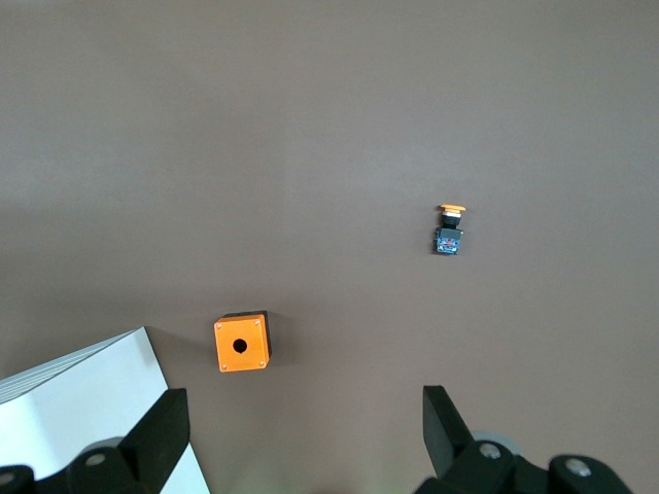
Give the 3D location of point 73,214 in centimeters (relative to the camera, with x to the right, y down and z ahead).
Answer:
(-42.9, -5.7, 65.7)

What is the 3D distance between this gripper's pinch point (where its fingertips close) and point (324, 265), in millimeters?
496

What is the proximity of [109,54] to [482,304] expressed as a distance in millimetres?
733

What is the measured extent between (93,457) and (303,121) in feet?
1.97

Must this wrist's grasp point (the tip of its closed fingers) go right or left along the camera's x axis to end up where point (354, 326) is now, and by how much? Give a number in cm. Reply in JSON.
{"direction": "right", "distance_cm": 4.9}

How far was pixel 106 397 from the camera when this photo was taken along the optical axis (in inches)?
20.02

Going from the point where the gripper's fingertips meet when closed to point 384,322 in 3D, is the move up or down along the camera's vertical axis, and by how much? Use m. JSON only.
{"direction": "down", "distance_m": 0.064}

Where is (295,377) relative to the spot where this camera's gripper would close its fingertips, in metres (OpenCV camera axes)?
(-0.051, 0.157, 0.508)

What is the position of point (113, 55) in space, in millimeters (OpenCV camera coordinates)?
(-353, -313, 638)

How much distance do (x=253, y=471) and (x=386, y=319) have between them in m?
0.35

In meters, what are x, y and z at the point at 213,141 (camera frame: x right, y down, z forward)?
(-0.192, -0.174, 0.647)

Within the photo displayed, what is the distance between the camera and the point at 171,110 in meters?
0.64

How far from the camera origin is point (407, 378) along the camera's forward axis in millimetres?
670

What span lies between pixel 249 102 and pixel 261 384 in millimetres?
468

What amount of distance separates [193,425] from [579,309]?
0.68 meters

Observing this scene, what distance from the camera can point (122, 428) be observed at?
51.6cm

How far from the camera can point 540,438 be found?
2.215ft

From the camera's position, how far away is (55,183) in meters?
0.65

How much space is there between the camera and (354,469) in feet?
2.24

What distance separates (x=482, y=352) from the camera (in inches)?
26.20

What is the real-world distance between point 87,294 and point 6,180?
0.23 metres

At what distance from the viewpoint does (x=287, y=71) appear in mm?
637
